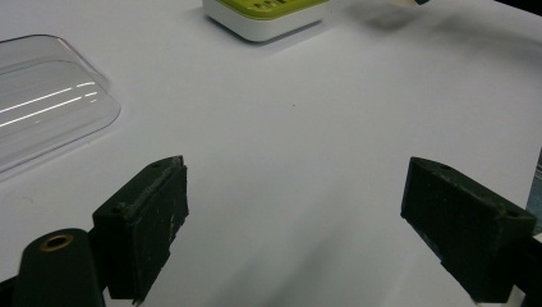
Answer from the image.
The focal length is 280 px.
> From this vantage point, how far off is the spot at column 63, row 30?
1: 453 mm 2: 142 mm 3: 253 mm
3
> From this vantage point, how far off is the spot at column 390, row 109?
1: 490 mm 2: 244 mm
2
> From this vantage point, how far off is the spot at column 376, row 108?
1: 243 mm 2: 352 mm
1
> From this vantage point, how far off is the spot at column 274, row 289?
1: 136 mm 2: 296 mm
1
> From this vantage point, how far off is the spot at column 297, row 155?
1: 349 mm 2: 194 mm 3: 108 mm 4: 60 mm
2
